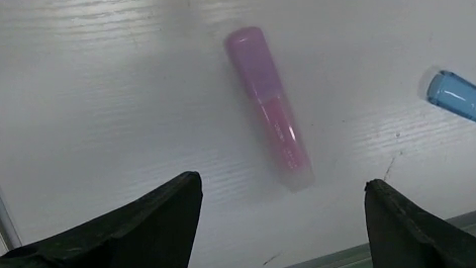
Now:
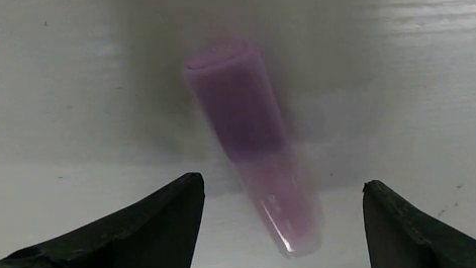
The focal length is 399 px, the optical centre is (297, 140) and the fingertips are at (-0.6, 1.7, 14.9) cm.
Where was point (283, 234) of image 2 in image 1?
[287, 161]
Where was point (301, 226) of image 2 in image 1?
[299, 156]
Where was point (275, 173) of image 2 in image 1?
[279, 105]
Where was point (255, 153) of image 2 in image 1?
[264, 91]
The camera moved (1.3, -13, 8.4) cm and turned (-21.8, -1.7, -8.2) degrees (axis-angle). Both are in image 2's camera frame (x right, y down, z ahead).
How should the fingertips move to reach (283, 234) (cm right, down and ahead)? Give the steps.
Same point in image 1: (287, 161)
Lens distortion: small
With the camera's turn undone = (287, 161) rotated by (21.8, 1.7, 8.2) degrees = (307, 4)
Parallax in y = 4 − 234 = -230 px
Pixels from centre = 4 − 140 = -136 px
Depth = (focal length × move down − pixels from centre × move ahead) / parallax = (399 × (-13) − (-136) × 8.4) / (-230) = (-5187 − (-1142.4)) / (-230) = -4044.6 / (-230) = 17.6 cm
Right of the camera = (x − centre x) × depth / focal length = (283 − 297) × 17.6 / 399 = -0.6 cm
Down from the camera = (y − centre y) × depth / focal length = (234 − 140) × 17.6 / 399 = 4.1 cm
From the fingertips = (right, down, depth) − fingertips = (-0.6, 4.1, 17.6) − (-0.6, 1.7, 14.9) = (0.0, 2.4, 2.7) cm
Between the fingers? no
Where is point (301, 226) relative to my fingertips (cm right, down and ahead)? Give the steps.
Same point in image 1: (299, 156)
Lens distortion: small
With the camera's turn undone = (299, 156) rotated by (21.8, 1.7, 8.2) degrees = (320, 0)
Parallax in y = 0 − 226 = -226 px
Pixels from centre = 0 − 140 = -140 px
Depth = (focal length × move down − pixels from centre × move ahead) / parallax = (399 × (-13) − (-140) × 8.4) / (-226) = (-5187 − (-1176)) / (-226) = -4011 / (-226) = 17.7 cm
Right of the camera = (x − centre x) × depth / focal length = (301 − 297) × 17.7 / 399 = 0.2 cm
Down from the camera = (y − centre y) × depth / focal length = (226 − 140) × 17.7 / 399 = 3.8 cm
From the fingertips = (right, down, depth) − fingertips = (0.2, 3.8, 17.7) − (-0.6, 1.7, 14.9) = (0.8, 2.1, 2.8) cm
Between the fingers? no
